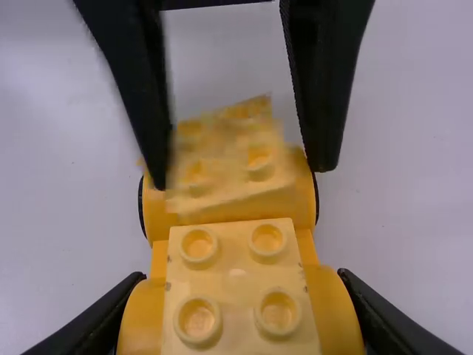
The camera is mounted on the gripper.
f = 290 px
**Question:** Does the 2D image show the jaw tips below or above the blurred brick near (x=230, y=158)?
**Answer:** Below.

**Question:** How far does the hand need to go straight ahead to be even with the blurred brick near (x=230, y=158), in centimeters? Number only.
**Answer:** 0.6

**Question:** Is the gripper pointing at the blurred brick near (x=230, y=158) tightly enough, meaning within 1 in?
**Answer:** Nope.

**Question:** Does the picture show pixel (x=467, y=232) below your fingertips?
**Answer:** Nope.

